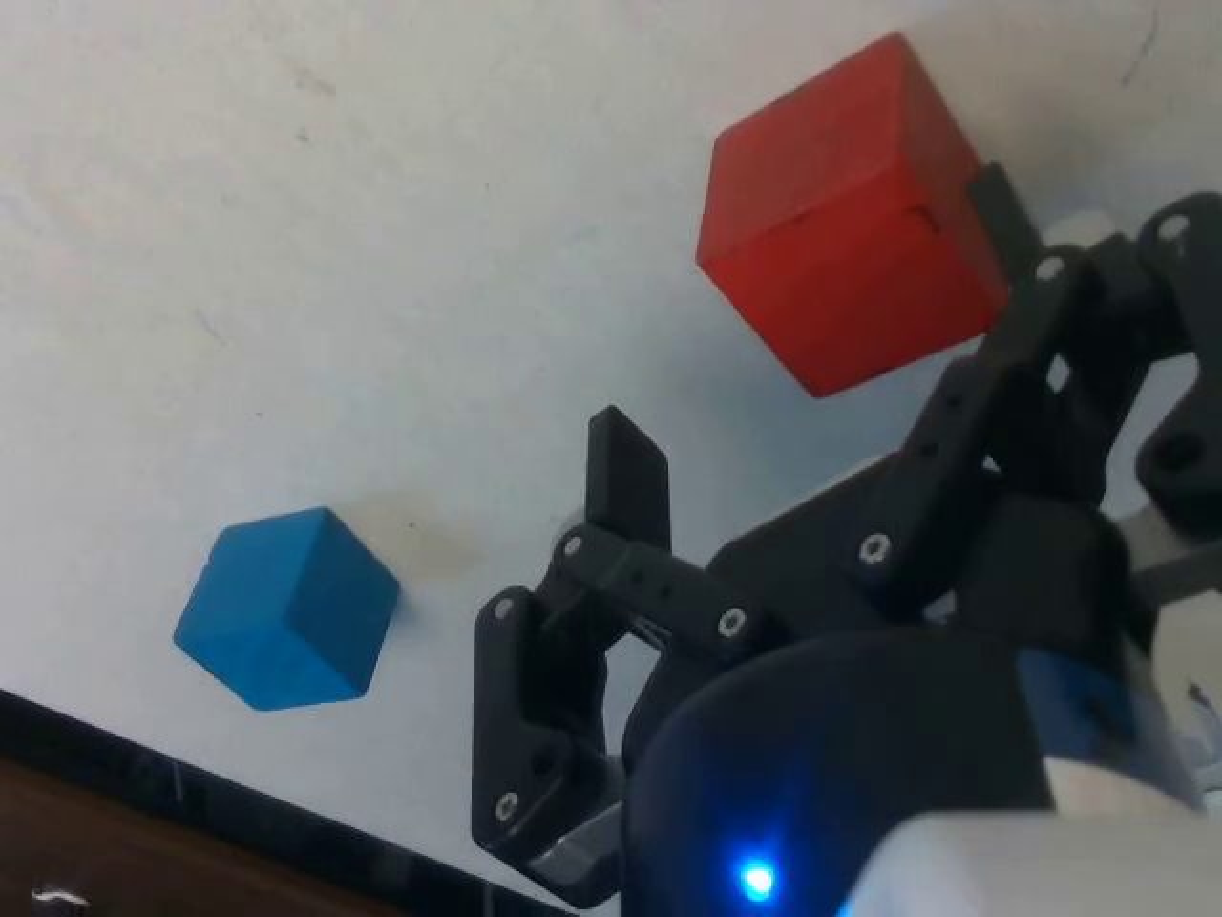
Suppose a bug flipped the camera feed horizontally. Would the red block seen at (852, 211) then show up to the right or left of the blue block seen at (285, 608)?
left
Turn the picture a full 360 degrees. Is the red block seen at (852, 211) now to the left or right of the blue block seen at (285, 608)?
right
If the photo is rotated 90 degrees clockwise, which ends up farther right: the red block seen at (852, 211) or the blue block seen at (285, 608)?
the red block
